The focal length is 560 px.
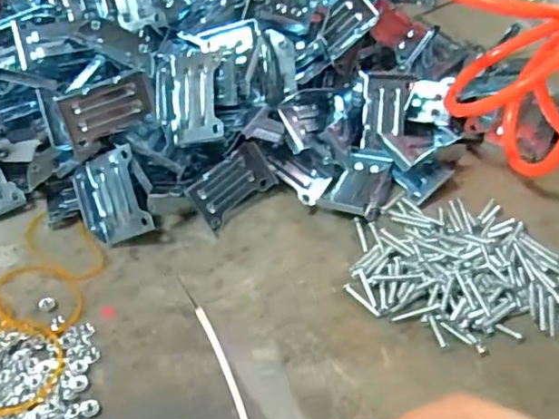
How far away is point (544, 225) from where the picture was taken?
0.413m

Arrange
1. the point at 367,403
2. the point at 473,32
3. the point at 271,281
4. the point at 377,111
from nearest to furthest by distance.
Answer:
1. the point at 367,403
2. the point at 271,281
3. the point at 377,111
4. the point at 473,32

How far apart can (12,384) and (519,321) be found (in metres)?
0.292

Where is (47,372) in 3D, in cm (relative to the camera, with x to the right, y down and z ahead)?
(-12.8, 9.0, 29.8)

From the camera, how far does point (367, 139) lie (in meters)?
0.428

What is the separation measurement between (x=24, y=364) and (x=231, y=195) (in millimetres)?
168

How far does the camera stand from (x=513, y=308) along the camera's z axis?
35.5 centimetres

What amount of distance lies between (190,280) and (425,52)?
0.941 ft

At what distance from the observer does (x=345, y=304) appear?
0.352 metres

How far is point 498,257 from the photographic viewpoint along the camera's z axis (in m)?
0.373

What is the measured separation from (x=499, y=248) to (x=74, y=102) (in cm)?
28.3

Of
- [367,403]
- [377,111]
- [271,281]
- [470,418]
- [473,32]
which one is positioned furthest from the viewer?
[473,32]

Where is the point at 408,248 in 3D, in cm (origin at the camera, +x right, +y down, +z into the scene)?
(8.1, 2.5, 37.5)

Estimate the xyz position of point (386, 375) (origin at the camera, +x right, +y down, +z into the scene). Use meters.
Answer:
(0.058, 0.093, 0.323)

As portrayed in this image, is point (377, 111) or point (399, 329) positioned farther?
point (377, 111)

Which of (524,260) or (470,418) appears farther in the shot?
(524,260)

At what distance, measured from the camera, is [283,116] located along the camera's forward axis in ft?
1.286

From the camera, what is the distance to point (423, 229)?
0.388 meters

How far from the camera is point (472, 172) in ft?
1.430

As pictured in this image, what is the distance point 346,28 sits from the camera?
435 millimetres

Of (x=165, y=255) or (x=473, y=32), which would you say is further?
(x=473, y=32)

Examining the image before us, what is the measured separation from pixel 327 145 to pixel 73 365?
0.225 m

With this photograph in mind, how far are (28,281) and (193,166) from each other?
0.134m
